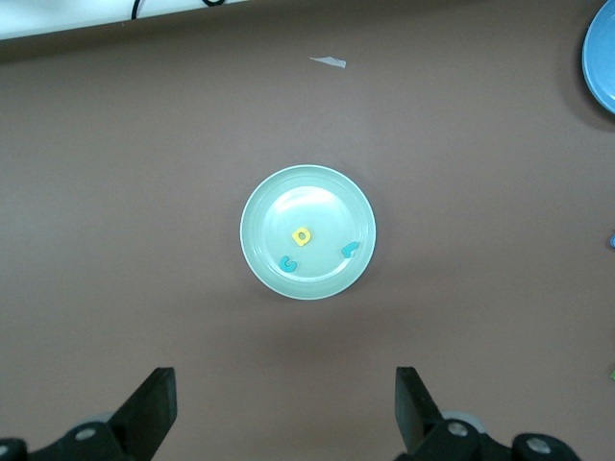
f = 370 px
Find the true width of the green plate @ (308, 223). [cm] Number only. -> 19.7
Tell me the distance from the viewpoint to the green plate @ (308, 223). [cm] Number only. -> 56.4
